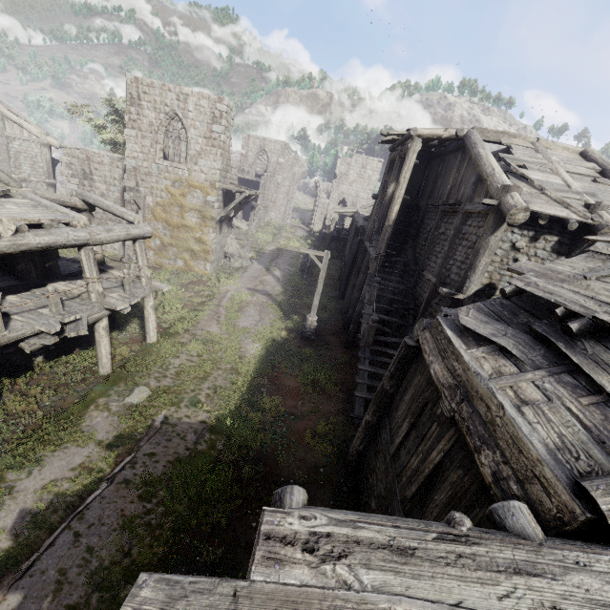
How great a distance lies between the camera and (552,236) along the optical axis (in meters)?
9.21

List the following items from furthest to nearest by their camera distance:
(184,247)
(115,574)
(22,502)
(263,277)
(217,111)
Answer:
(263,277)
(184,247)
(217,111)
(22,502)
(115,574)

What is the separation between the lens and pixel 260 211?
3990cm

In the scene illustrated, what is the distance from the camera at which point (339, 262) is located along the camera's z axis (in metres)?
32.2

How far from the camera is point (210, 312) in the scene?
16.6 m

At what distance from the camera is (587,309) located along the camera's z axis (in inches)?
172

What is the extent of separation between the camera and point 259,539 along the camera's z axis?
7.39ft

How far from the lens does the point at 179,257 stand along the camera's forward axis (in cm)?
2172

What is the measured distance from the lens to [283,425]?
10.3 m

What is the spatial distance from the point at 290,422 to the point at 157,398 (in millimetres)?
4546

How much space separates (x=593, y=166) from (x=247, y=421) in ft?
50.8

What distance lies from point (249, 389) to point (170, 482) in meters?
4.47

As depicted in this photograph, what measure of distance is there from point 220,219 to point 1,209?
14.1 m

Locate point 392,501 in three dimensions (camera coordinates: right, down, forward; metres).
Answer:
(1.66, 3.73, 5.80)

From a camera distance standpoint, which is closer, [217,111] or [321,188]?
[217,111]

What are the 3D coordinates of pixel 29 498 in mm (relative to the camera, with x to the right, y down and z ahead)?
(-5935, 4165, 6560)

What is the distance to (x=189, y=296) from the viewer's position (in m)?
18.8

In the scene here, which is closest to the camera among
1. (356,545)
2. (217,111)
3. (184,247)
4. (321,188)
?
(356,545)

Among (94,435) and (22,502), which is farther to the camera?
(94,435)

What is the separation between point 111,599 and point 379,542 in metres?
6.09

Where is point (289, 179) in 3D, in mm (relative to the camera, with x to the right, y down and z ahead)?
(-2161, -17456, 42590)

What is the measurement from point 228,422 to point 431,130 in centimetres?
1396

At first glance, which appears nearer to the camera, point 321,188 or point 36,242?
point 36,242
